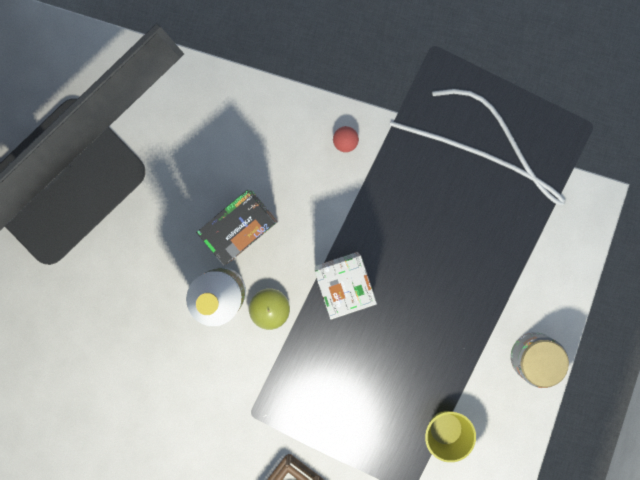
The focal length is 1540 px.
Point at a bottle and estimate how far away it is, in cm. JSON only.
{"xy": [216, 296], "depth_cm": 207.3}
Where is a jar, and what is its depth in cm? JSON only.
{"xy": [539, 360], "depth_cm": 223.7}
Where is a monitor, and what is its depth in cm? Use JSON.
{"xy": [94, 170], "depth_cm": 233.6}
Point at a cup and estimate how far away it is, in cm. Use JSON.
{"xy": [450, 437], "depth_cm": 235.1}
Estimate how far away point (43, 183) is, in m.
2.18
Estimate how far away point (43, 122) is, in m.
2.33
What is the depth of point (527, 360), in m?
2.24
